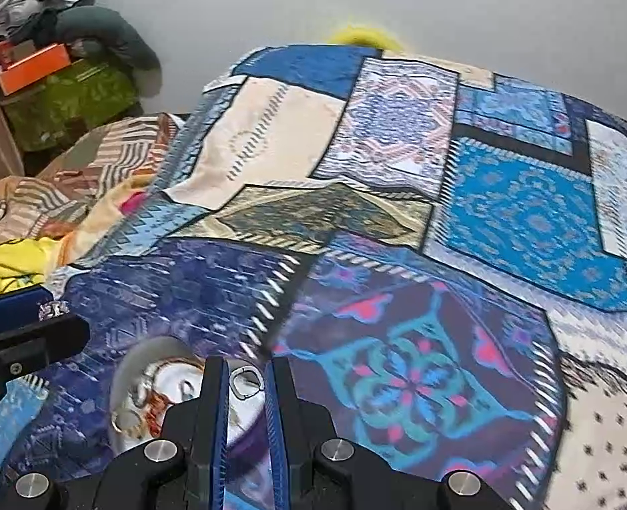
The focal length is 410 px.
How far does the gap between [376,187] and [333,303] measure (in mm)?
254

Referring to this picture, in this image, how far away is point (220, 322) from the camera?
286 millimetres

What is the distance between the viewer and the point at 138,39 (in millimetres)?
1371

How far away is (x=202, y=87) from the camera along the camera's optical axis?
156.5 cm

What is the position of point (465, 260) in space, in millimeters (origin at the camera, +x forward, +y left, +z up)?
(362, -140, -4)

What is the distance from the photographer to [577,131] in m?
0.530

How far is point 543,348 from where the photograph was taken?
25.9 centimetres

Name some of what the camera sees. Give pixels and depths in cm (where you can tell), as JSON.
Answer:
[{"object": "small ring", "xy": [247, 380]}, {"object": "tray", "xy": [145, 363], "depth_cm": 23.7}]

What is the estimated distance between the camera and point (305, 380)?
0.809 ft

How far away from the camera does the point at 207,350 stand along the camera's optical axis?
0.272 m

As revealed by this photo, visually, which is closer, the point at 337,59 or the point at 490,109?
the point at 490,109

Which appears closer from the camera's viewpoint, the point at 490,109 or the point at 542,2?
the point at 490,109

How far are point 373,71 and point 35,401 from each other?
0.672m

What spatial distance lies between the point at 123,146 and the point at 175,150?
51.7 centimetres

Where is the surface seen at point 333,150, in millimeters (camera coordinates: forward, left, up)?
(569, -31, 146)

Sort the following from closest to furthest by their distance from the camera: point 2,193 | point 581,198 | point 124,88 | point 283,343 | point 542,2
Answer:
1. point 283,343
2. point 581,198
3. point 2,193
4. point 542,2
5. point 124,88

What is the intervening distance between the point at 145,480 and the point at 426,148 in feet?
1.823

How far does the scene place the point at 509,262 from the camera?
38.6 cm
